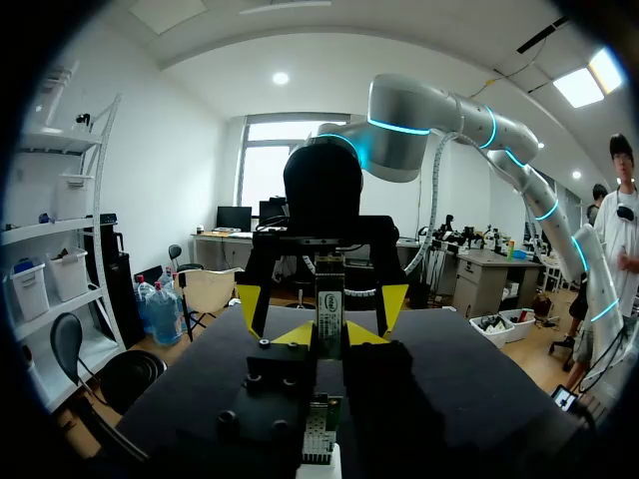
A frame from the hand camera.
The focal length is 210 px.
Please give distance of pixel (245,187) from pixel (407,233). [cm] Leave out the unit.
258

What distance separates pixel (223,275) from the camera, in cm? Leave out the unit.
119

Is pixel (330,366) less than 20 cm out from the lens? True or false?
false

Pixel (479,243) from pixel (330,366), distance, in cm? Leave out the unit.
288

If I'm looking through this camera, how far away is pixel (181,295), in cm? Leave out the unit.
107

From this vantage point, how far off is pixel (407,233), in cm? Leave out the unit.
291

